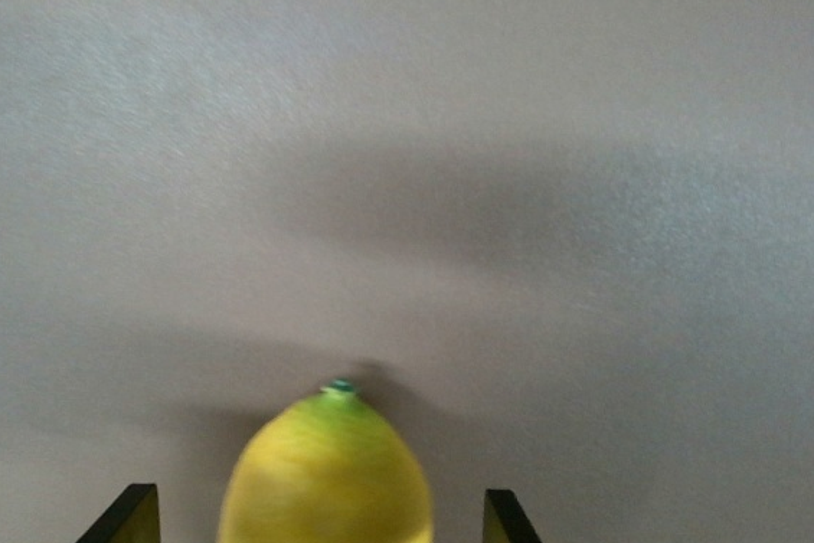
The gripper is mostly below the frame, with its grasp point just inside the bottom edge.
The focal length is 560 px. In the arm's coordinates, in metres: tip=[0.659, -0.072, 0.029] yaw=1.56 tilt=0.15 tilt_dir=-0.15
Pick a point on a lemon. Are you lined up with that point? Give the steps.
Lemon: pixel (324, 523)
Where the gripper would land: (322, 516)
Gap right in the image ~ 0.003 m
Gap up in the image ~ 0.013 m
Image right, in the arm's axes = (cos(yaw), sin(yaw)) = (cos(1.56), sin(1.56)) = (0.011, 1.000)
Image up, in the arm's axes = (-sin(yaw), cos(yaw)) = (-1.000, 0.011)
Move = gap right * image right + gap up * image up = 0.003 * (0.011, 1.000) + 0.013 * (-1.000, 0.011) = (-0.013, 0.003) m
New position = tip + move = (0.659, -0.072) + (-0.013, 0.003) = (0.646, -0.069) m
Distance to move = sqrt((-0.013)**2 + 0.003**2) = 0.013 m
Lined up (within 0.02 m)? 0.013 < 0.02, so yes
